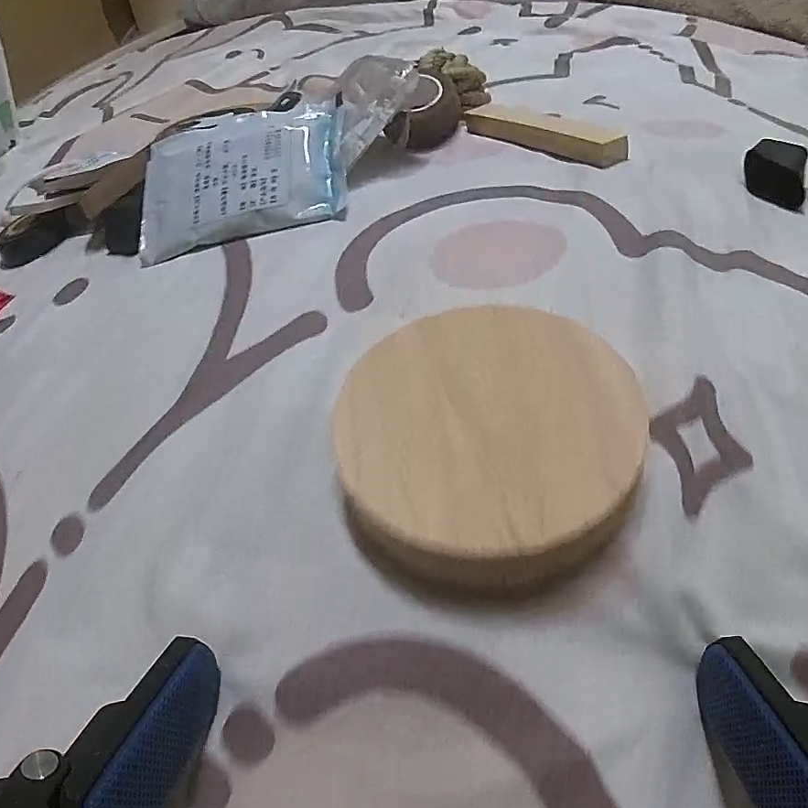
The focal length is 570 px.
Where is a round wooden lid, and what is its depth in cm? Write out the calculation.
Pixel: (490, 447)
Opposite edges: (333, 409), (639, 486)
Span in the image = √((639 − 333)² + (486 − 409)²) = 316 px
Real span ≈ 6.5 cm
Depth = focal length × real span ÷ span in the image = 570 × 6.5 ÷ 316 = 11.7 cm
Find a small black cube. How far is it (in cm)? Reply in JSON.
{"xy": [775, 173], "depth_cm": 18.1}
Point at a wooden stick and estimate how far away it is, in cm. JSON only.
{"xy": [549, 132], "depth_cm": 21.5}
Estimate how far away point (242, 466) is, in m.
0.132
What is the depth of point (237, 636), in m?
0.105
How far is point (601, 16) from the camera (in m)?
0.398
